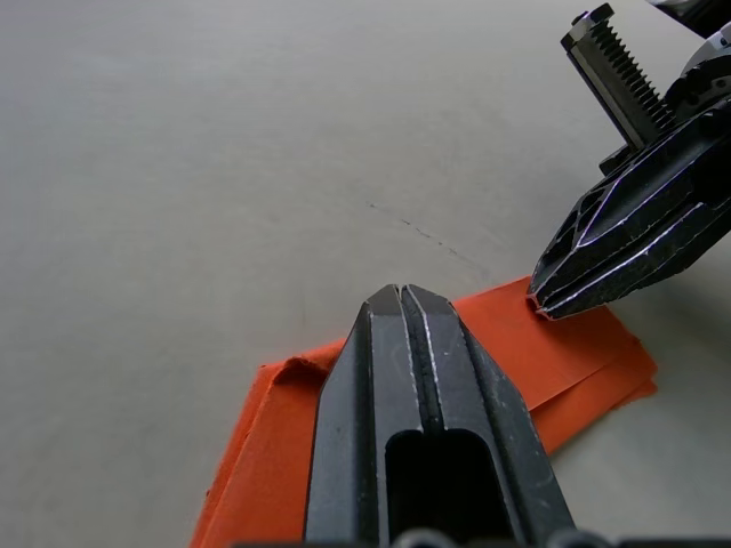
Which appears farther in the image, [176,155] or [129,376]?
[176,155]

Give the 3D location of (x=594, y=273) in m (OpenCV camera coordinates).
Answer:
(0.060, 0.000, 0.115)

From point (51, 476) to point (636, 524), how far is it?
0.393 feet

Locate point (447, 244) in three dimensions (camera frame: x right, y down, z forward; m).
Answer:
(0.025, -0.008, 0.132)

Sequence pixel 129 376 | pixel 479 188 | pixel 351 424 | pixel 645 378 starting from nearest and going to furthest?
pixel 351 424 < pixel 129 376 < pixel 645 378 < pixel 479 188

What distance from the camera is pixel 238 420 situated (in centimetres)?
8.3

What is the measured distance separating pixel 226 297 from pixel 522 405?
0.06 metres

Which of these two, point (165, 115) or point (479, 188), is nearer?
point (165, 115)

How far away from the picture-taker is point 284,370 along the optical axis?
89 millimetres

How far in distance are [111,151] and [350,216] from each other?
0.06m

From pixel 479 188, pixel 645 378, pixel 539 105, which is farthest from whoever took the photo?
pixel 539 105

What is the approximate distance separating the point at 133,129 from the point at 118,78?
20 mm

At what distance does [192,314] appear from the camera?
0.09 m

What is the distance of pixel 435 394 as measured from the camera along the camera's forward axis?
0.203 ft

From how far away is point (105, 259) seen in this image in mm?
92

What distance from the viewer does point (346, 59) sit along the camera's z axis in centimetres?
16.8

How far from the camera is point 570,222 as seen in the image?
0.13 m

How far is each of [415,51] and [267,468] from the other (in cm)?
17.7

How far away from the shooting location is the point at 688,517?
10.8 cm

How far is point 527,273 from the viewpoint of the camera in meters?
0.14

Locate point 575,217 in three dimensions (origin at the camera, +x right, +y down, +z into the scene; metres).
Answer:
(0.060, -0.016, 0.127)

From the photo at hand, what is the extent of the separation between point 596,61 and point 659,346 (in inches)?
3.53

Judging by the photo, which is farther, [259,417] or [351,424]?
[259,417]
